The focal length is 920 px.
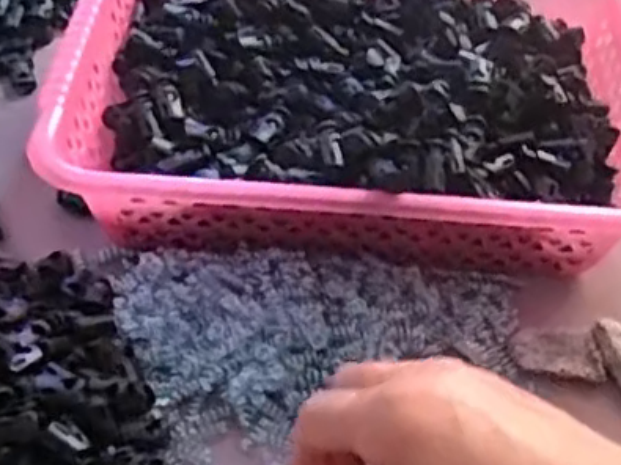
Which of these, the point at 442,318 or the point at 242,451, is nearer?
the point at 242,451

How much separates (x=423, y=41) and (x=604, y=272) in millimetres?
159

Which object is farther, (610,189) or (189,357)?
(610,189)

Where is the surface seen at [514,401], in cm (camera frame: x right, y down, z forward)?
(7.4, 6.1, 33.5)

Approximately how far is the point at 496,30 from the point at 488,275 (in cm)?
14.4

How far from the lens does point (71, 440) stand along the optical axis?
375 millimetres

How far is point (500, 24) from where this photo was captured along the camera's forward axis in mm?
519

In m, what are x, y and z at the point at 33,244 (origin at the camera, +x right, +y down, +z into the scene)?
(-0.141, 0.006, 0.476)

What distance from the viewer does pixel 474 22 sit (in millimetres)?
520

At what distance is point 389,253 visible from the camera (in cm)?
46.2

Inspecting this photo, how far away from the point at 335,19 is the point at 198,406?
0.23 m

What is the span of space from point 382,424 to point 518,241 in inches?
6.36

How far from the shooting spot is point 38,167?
42.0cm

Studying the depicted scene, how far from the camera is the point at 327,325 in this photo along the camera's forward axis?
1.408 ft

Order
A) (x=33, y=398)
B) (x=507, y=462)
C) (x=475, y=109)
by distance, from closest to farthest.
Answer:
(x=507, y=462) → (x=33, y=398) → (x=475, y=109)

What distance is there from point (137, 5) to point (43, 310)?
0.654 feet

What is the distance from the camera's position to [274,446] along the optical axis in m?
0.40

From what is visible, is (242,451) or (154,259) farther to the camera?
(154,259)

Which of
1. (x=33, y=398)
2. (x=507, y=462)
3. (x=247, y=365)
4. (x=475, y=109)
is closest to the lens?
(x=507, y=462)

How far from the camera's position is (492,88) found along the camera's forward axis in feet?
1.58

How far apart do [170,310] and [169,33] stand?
16.0 cm

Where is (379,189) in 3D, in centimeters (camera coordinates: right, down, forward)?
(3.1, -1.9, 41.2)

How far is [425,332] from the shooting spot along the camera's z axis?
438mm
